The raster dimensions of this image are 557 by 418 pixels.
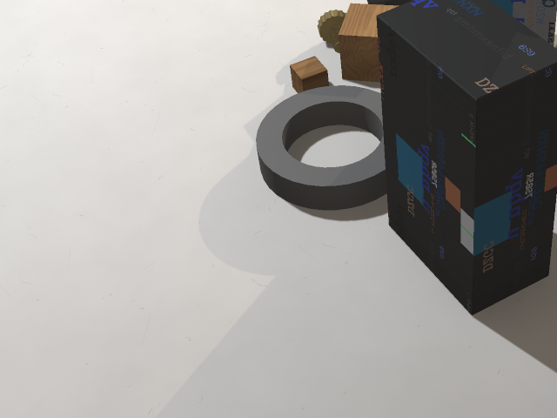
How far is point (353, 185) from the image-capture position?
73.2cm

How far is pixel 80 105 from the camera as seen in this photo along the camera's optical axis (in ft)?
2.863

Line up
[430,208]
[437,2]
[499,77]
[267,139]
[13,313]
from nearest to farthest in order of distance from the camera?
[499,77]
[437,2]
[430,208]
[13,313]
[267,139]

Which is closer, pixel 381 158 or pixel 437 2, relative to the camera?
pixel 437 2

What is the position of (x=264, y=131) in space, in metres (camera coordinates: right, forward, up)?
(-0.011, 0.783, 0.059)

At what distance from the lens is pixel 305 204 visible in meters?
0.750

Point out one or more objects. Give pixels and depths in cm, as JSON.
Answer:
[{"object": "box", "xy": [470, 144], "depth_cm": 56.7}]

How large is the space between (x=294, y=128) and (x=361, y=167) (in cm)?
8.2

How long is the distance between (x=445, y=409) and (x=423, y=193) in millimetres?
135

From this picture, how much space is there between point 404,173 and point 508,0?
0.432ft

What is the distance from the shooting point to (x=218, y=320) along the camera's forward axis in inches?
27.00

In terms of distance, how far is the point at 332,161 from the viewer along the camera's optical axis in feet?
2.577

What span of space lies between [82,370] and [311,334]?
150 mm

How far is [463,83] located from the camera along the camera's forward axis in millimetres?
551

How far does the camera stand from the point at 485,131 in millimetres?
559

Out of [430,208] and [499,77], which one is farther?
[430,208]

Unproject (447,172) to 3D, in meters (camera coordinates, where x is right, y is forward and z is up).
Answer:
(0.100, 0.608, 0.021)

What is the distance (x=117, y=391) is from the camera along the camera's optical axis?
65.4cm
